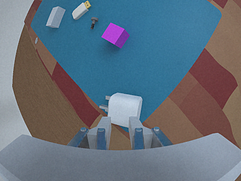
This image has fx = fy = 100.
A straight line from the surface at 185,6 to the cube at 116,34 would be 13.5cm long.
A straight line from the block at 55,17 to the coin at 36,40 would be 16.6cm long.
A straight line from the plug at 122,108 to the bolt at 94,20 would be 16.8cm long.
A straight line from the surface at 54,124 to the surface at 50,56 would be 210.9cm long.
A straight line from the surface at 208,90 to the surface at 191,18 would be 12.1cm long.
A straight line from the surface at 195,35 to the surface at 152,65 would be 8.9cm long.
